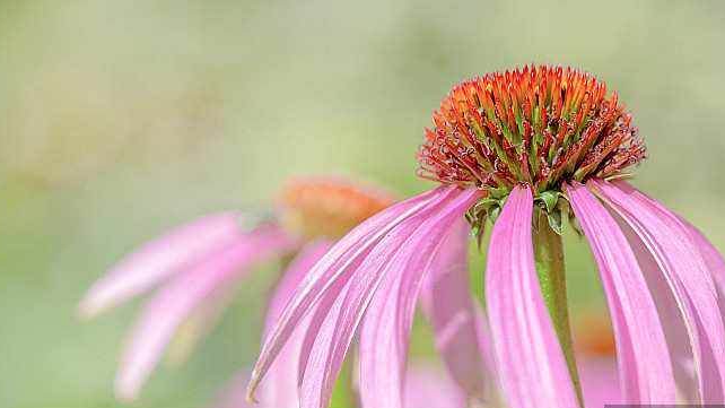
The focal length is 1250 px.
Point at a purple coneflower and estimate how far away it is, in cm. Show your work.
Pixel: (523, 194)
Opposite edges: (293, 293), (723, 262)
Size in pixels = √((723 - 293)² + (293 - 262)²) = 431 px
Actual size ≈ 6.3 cm
Depth = focal length · actual size / size in pixels = 1250 · 6.3 / 431 = 18.3 cm
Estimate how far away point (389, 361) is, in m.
0.17
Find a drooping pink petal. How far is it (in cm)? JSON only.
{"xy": [627, 315], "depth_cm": 16.4}
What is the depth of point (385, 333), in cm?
17.1
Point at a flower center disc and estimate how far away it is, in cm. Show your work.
Pixel: (527, 131)
Opposite edges: (424, 140), (631, 124)
Size in pixels = √((631 - 424)² + (140 - 124)²) = 208 px
Actual size ≈ 3.3 cm
Depth = focal length · actual size / size in pixels = 1250 · 3.3 / 208 = 19.8 cm
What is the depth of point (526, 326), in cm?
16.0
